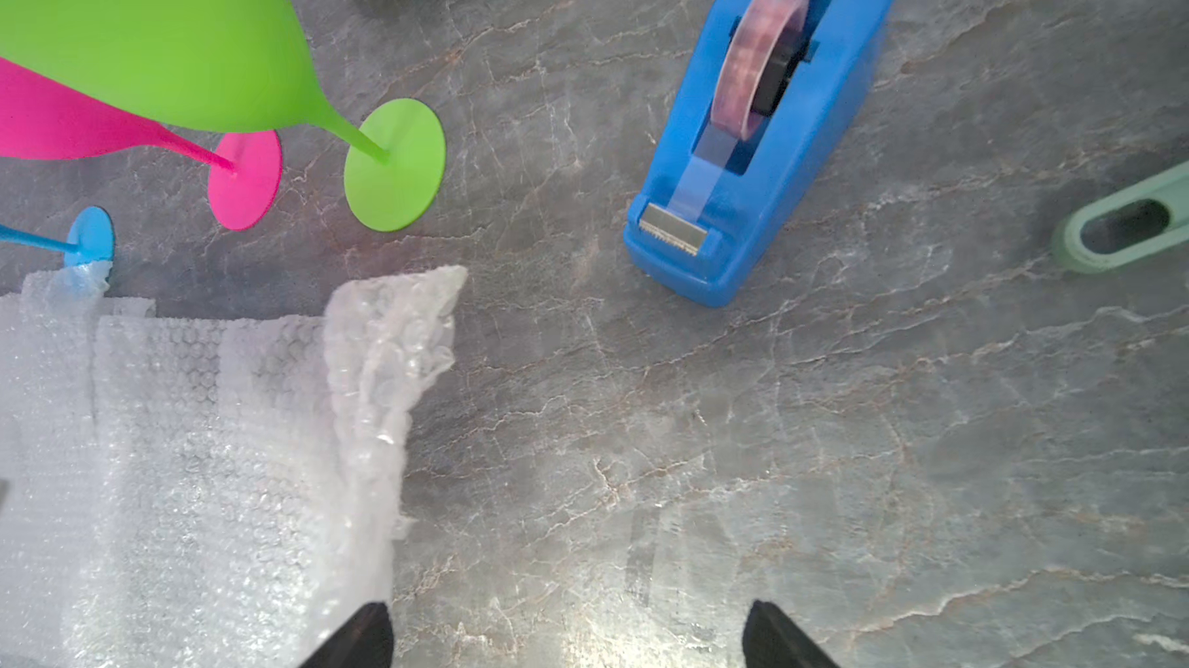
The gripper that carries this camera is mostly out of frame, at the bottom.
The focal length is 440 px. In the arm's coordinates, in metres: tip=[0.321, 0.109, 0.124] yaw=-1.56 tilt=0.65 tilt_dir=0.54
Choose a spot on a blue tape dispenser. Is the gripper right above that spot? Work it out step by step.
Blue tape dispenser: pixel (780, 72)
Going straight down, the gripper lands at: (654, 523)
Gap right in the picture ~ 0.052 m
Gap up in the picture ~ 0.151 m
Picture right, in the arm's axes = (cos(yaw), sin(yaw)) = (cos(-1.56), sin(-1.56)) = (0.011, -1.000)
Picture up, in the arm's axes = (-sin(yaw), cos(yaw)) = (1.000, 0.011)
Move = gap right * picture right + gap up * picture up = 0.052 * (0.011, -1.000) + 0.151 * (1.000, 0.011) = (0.152, -0.050) m
Goal = tip + move = (0.321, 0.109) + (0.152, -0.050) = (0.473, 0.059) m
Length of the move = sqrt(0.152**2 + (-0.050)**2) = 0.160 m
Lined up (within 0.02 m)? 0.160 >= 0.02, so no
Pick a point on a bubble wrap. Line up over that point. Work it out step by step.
Bubble wrap: pixel (226, 513)
Going straight down, the gripper lands at: (654, 523)
Gap right in the picture ~ -0.290 m
Gap up in the picture ~ -0.019 m (measured in the arm's xy plane; from this camera angle, the point appears above the landing spot)
Picture right, in the arm's axes = (cos(yaw), sin(yaw)) = (cos(-1.56), sin(-1.56)) = (0.011, -1.000)
Picture up, in the arm's axes = (-sin(yaw), cos(yaw)) = (1.000, 0.011)
Move = gap right * picture right + gap up * picture up = -0.290 * (0.011, -1.000) + (-0.019) * (1.000, 0.011) = (-0.022, 0.290) m
Goal = tip + move = (0.321, 0.109) + (-0.022, 0.290) = (0.299, 0.399) m
Length of the move = sqrt((-0.022)**2 + 0.290**2) = 0.291 m
Lined up already (within 0.02 m)? 0.291 >= 0.02, so no
